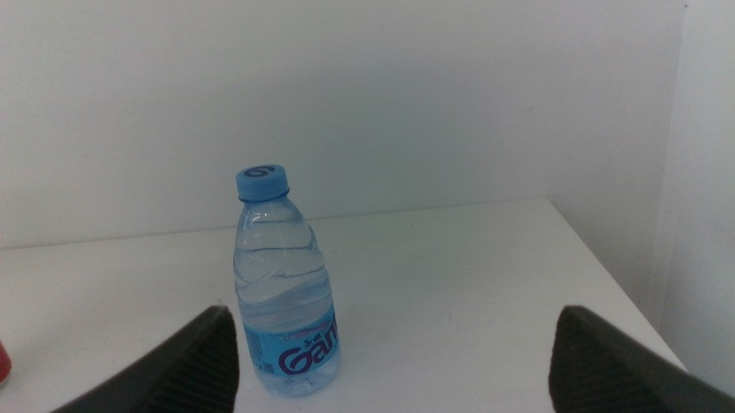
Q: Give an estimate of the distance between the surface at (405, 21) and the surface at (202, 103).
A) 53.0 cm
B) 11.9 cm
C) 25.1 cm
A: C
Q: Which lies at a shorter distance from the camera: the surface at (76, 367) or the surface at (24, 297)?
A) the surface at (76, 367)
B) the surface at (24, 297)
A: A
Q: please estimate depth for the surface at (202, 103)
A) 60.8 cm
B) 29.4 cm
A: A
Q: Camera distance of the surface at (405, 21)?
A) 111.5 cm
B) 428.2 cm
C) 218.5 cm
D) 56.9 cm
A: D
Q: How far is the surface at (670, 278) from me, looking through this camera?
A) 45.0 cm
B) 64.8 cm
A: B
Q: Can you tell how far the surface at (540, 129) is from the camera?
A) 33.4 cm
B) 62.0 cm
C) 115.1 cm
D) 18.0 cm
A: B
Q: How far does the surface at (76, 367) sit from the surface at (24, 297)?
A) 8.8 cm
B) 17.7 cm
A: B
Q: what is distance of the surface at (557, 366) to the camera
A) 24.6 cm
B) 11.5 cm
A: B
